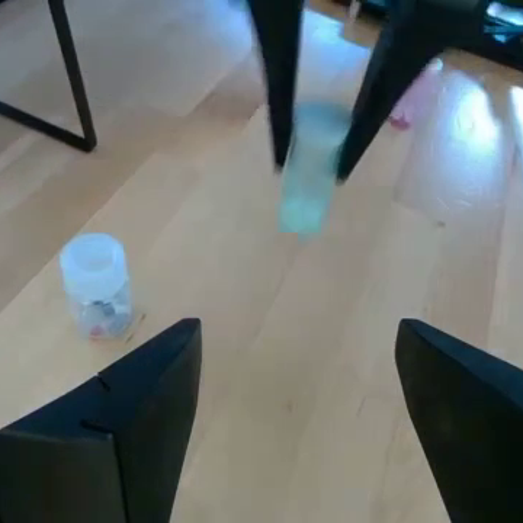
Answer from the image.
**If the robot picked up the held bottle @ [305, 173], would it need to carry it left or right to reach the white-capped bottle @ [96, 284]?**
left

**Is the held bottle @ [305, 173] narrower than a width of 5 cm?**
yes

**Is the white-capped bottle @ [96, 284] over 1.4 cm wide?**
yes

**Assuming the held bottle @ [305, 173] stays put, should the white-capped bottle @ [96, 284] be carried down or up in the picture to reach it?**
up

